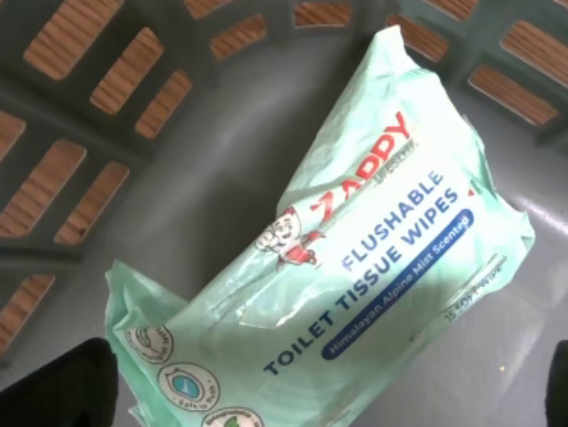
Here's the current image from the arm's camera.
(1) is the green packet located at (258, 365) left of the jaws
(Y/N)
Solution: Y
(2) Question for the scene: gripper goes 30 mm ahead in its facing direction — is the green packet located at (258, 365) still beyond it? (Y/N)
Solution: N
